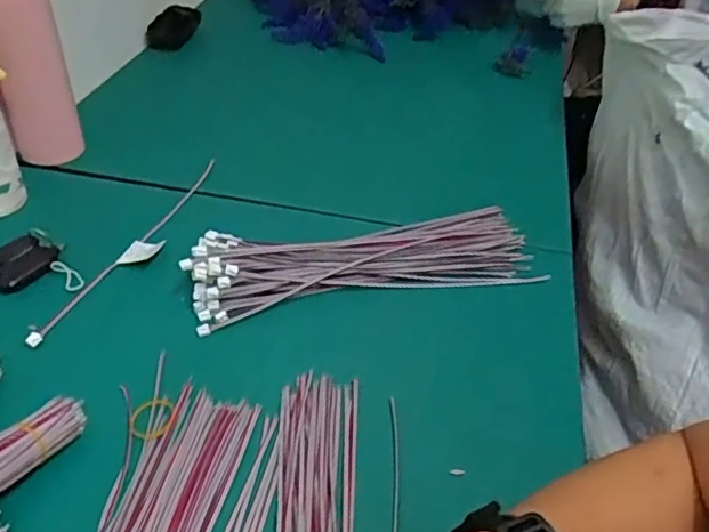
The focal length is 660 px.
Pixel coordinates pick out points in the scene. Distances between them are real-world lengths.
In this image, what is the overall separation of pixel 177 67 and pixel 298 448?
2.429ft

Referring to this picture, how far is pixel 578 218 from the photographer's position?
0.876m

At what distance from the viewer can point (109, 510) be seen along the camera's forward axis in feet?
1.340

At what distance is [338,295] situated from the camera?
569mm

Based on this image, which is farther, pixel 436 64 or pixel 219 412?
pixel 436 64

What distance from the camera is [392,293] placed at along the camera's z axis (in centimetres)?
58.0

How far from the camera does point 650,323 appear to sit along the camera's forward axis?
0.710 m

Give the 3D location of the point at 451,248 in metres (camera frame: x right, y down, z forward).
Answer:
(0.091, -0.017, 0.614)

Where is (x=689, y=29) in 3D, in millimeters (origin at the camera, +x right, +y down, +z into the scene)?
(437, -310, 858)

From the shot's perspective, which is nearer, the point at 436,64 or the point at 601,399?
the point at 601,399

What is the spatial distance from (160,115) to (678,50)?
2.580 feet

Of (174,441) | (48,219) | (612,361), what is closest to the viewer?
(174,441)

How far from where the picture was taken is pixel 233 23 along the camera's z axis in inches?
40.25

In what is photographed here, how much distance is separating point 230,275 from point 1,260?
0.211m

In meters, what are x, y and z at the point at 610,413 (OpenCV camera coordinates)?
(0.290, 0.167, 0.743)

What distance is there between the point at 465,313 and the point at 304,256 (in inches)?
6.06

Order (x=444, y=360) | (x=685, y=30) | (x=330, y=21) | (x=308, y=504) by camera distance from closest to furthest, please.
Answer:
(x=308, y=504) < (x=444, y=360) < (x=685, y=30) < (x=330, y=21)

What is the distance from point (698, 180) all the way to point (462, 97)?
481 millimetres

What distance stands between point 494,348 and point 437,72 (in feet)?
1.818

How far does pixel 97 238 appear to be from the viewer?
2.252 ft

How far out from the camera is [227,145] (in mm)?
1191

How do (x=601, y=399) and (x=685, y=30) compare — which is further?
(x=685, y=30)

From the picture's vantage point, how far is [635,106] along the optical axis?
77.1 centimetres
